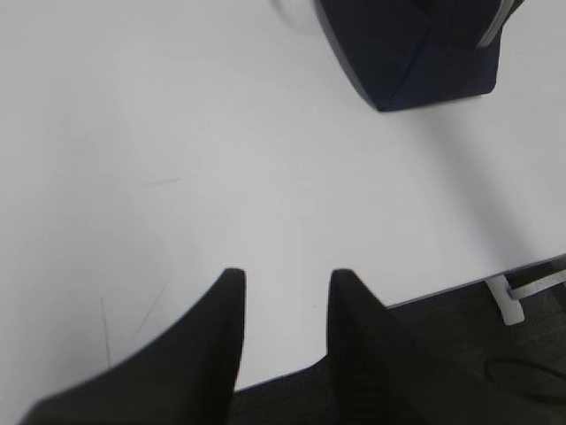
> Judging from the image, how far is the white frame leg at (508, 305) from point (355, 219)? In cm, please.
98.3cm
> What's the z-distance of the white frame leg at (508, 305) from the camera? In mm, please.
1162mm
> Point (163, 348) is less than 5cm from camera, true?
no
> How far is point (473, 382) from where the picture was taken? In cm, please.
6.9cm
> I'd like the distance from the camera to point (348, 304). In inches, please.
3.8in
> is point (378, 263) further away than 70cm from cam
no
